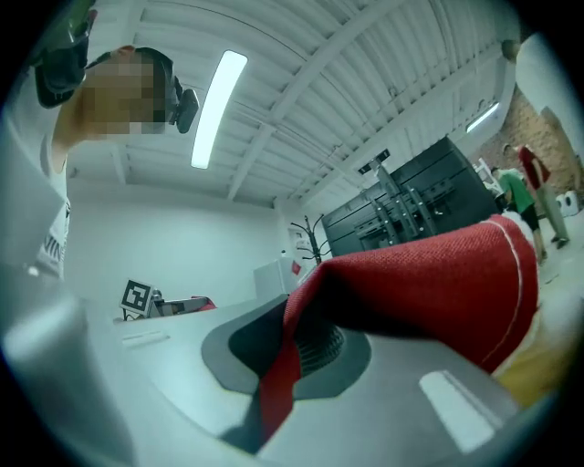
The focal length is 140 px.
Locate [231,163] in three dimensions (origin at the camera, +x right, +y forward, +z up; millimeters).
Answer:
(-904, 1807, 943)

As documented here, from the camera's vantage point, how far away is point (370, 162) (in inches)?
33.29

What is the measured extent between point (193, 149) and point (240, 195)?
137.6 cm

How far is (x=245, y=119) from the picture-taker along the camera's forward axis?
1.307m

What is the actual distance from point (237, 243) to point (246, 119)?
64.65 inches

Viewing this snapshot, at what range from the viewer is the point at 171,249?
132.1 cm

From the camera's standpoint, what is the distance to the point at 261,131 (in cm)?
137.0

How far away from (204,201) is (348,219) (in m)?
2.031

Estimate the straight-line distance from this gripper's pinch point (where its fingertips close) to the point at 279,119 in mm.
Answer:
1658

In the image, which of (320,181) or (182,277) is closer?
(182,277)

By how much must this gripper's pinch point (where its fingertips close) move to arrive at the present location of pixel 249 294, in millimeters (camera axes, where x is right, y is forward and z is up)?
(-573, 1576, -829)

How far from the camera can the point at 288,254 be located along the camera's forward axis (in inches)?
89.77

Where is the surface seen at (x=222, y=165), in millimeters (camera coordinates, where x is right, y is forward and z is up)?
(-1038, 1783, 916)

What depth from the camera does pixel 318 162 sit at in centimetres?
219.9

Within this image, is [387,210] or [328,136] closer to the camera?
[387,210]

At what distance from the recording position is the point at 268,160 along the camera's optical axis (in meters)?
1.962

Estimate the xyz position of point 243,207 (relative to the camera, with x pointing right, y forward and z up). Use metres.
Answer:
(-0.877, 2.319, 0.362)

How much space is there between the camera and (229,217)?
80.94 inches

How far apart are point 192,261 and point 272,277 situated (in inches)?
39.42

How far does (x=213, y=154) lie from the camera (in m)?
1.572

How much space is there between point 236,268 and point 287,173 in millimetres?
1733

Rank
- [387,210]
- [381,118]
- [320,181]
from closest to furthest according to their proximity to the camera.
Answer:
[387,210], [381,118], [320,181]

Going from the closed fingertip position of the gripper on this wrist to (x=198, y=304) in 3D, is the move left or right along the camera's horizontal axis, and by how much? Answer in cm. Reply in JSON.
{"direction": "left", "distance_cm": 21.3}

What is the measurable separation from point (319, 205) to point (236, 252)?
234.1 cm

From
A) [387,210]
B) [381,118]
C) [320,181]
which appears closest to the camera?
[387,210]

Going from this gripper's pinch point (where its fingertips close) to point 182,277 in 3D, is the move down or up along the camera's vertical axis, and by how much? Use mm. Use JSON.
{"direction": "down", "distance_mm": 518}
